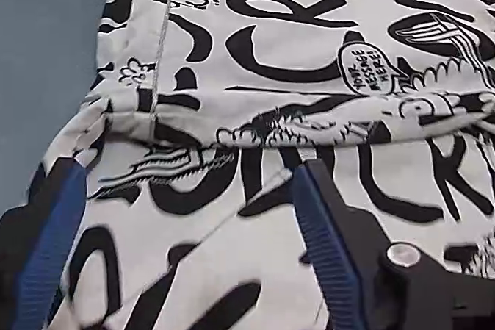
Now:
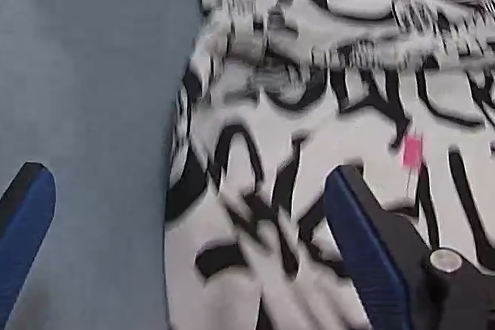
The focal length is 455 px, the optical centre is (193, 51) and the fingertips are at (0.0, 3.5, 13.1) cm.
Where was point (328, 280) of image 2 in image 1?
out of view
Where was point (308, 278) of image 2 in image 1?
out of view
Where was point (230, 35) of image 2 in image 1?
[107, 113]
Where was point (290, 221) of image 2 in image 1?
out of view
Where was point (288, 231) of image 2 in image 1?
out of view
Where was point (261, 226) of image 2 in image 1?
out of view
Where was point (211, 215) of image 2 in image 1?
out of view
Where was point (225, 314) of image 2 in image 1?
out of view
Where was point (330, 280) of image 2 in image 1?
out of view
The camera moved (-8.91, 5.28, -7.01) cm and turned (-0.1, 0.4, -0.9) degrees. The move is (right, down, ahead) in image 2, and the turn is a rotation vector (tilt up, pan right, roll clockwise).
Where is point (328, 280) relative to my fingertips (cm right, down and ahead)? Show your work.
In image 1: out of view, so can't triangulate
Depth by eye: about 22.3 cm
Right of the camera: about 7.6 cm
Down from the camera: about 12.9 cm
Offset = (right, down, depth) - fingertips = (7.6, 12.9, 22.3) - (0.0, 3.5, 13.1) = (7.6, 9.4, 9.2) cm
Between the fingers? no
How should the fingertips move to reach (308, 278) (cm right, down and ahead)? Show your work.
In image 1: out of view, so can't triangulate
Depth by eye: about 22.4 cm
Right of the camera: about 6.4 cm
Down from the camera: about 12.7 cm
Offset = (right, down, depth) - fingertips = (6.4, 12.7, 22.4) - (0.0, 3.5, 13.1) = (6.4, 9.2, 9.3) cm
Between the fingers? no
